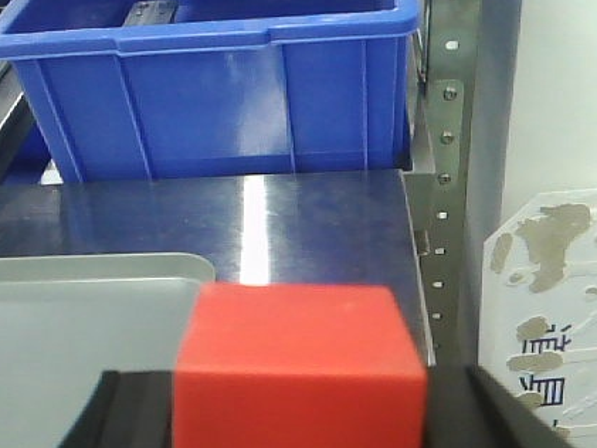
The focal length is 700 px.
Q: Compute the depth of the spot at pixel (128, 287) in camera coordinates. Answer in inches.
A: 19.1
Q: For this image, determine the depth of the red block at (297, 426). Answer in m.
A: 0.087
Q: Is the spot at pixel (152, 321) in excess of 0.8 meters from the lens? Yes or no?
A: No.
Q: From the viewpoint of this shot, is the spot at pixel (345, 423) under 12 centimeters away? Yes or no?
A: Yes.
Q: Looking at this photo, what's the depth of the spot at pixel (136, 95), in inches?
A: 23.1
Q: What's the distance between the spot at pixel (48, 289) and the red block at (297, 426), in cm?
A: 43.7
